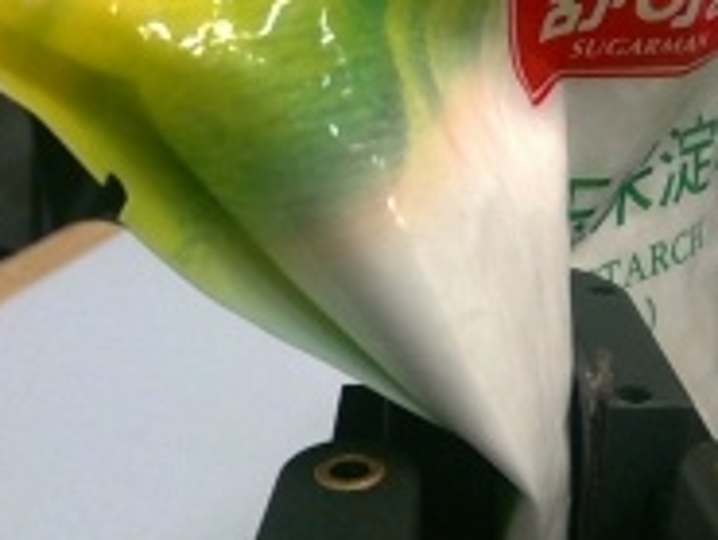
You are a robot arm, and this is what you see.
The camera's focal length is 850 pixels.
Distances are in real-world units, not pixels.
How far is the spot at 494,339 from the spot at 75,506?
About 369 millimeters
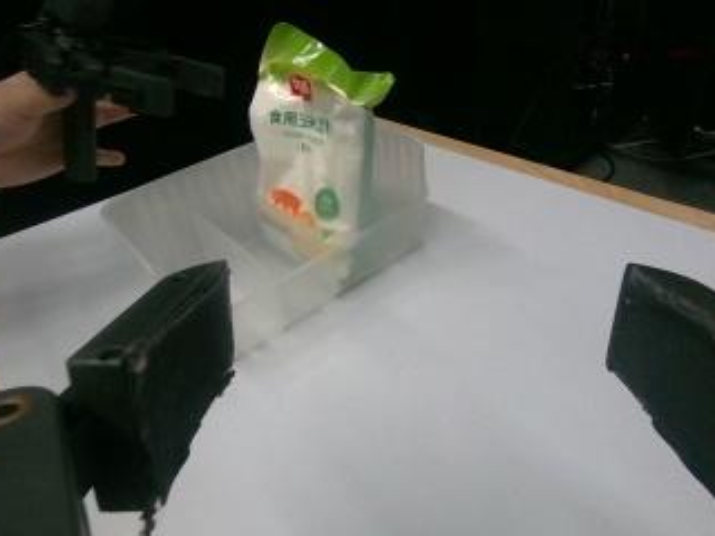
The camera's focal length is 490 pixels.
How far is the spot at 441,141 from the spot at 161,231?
About 394 millimeters
